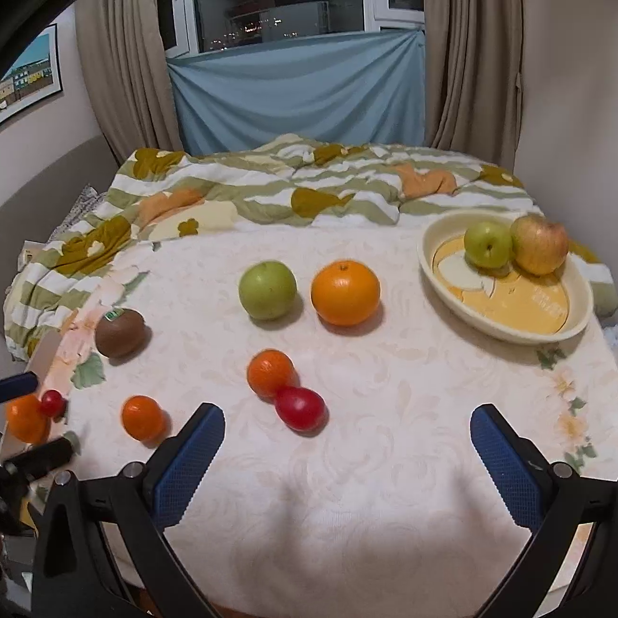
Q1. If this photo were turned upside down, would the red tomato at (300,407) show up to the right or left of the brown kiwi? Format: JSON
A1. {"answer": "left"}

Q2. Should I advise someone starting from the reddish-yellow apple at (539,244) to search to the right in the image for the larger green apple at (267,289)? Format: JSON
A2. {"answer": "no"}

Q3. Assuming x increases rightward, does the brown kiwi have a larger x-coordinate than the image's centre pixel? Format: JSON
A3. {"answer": "no"}

